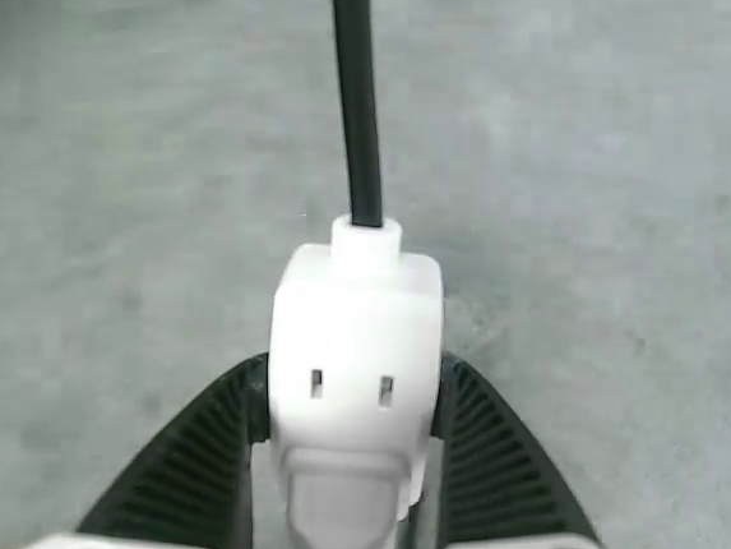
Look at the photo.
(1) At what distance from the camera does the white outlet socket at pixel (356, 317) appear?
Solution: Looking through the camera, the white outlet socket at pixel (356, 317) is about 12 cm away.
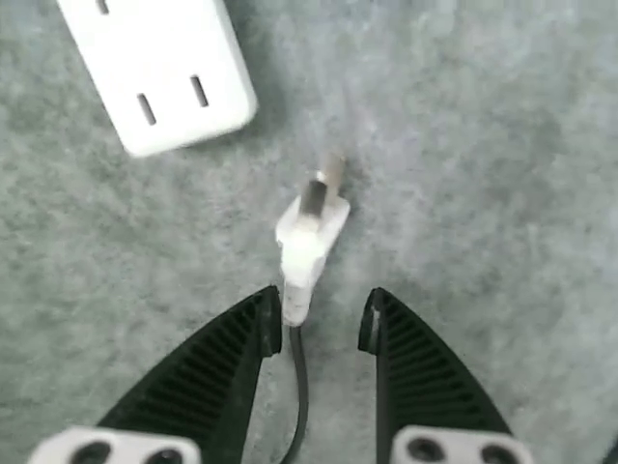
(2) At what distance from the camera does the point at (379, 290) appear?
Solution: Looking through the camera, the point at (379, 290) is about 13 cm away.
